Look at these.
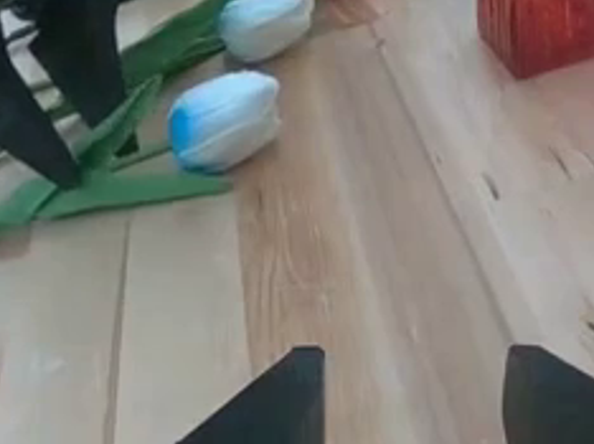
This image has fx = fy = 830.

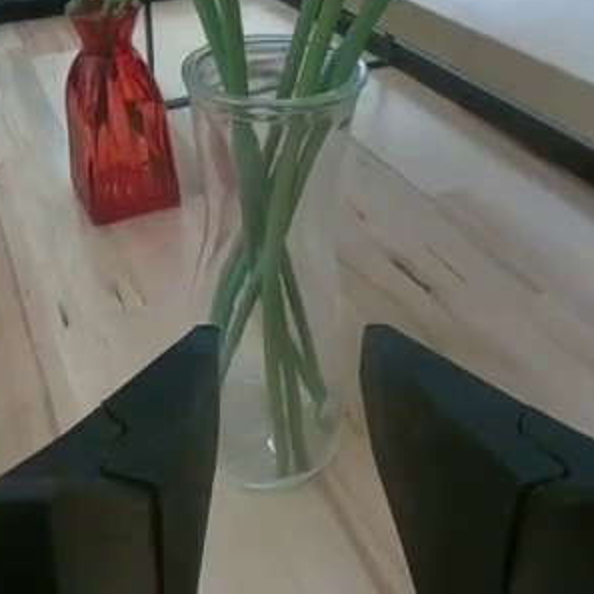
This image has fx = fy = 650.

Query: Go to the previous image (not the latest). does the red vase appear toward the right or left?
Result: right
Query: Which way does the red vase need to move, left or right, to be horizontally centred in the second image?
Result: right
